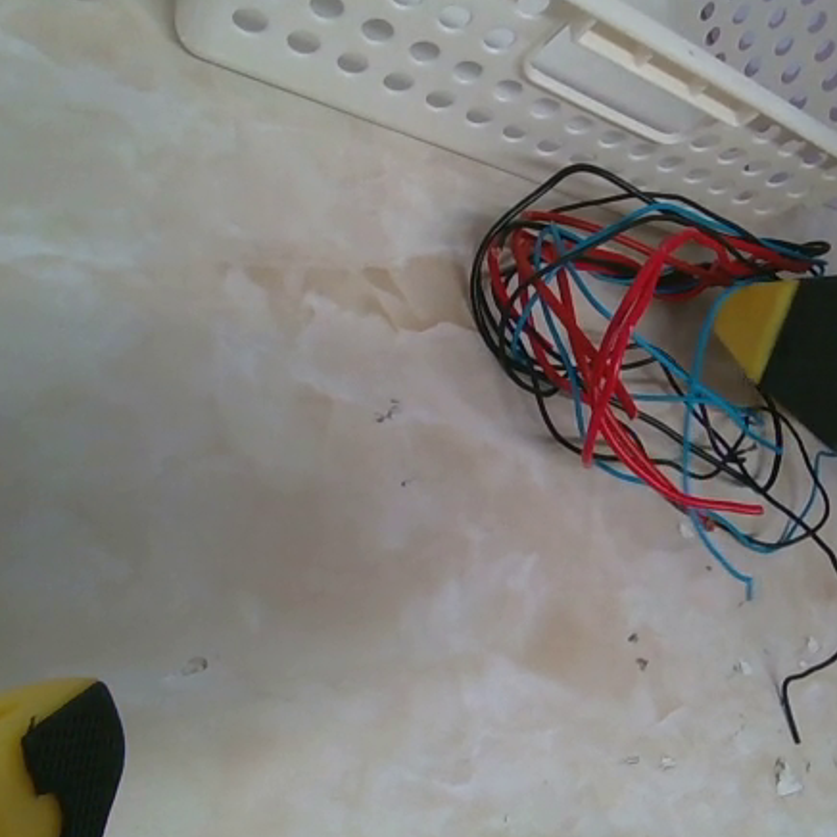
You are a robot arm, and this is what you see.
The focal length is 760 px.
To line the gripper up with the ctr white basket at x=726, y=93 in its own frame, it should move 6.9 centimeters to the right and 6.8 centimeters up.
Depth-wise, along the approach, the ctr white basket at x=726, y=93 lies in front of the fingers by 17.6 centimeters.
